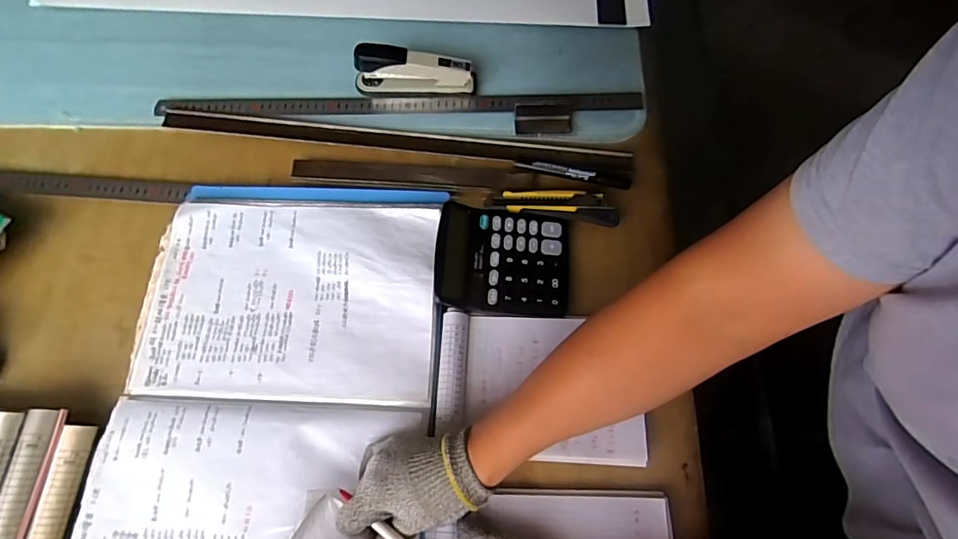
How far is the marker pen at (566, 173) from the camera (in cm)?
57.8
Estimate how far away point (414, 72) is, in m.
0.592
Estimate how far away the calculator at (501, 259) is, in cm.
52.7
